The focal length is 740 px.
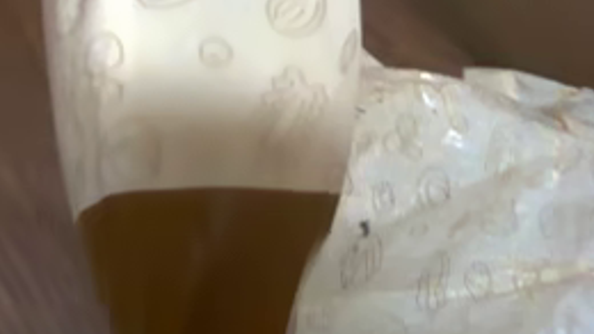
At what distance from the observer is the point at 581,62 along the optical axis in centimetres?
30.7

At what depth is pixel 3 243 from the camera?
0.252 metres

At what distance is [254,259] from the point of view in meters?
0.074

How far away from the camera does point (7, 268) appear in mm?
249

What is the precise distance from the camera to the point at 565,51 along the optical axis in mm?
311

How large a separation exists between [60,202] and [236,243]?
0.206m

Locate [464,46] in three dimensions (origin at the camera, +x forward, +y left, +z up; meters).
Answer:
(0.343, -0.076, 0.055)

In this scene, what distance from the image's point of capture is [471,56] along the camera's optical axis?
0.343m

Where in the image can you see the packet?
(211, 62)

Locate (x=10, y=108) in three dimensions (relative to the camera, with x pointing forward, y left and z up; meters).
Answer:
(0.273, 0.109, 0.022)

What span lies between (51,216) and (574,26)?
0.216m

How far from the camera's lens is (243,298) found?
7.3cm

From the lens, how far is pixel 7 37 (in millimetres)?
286
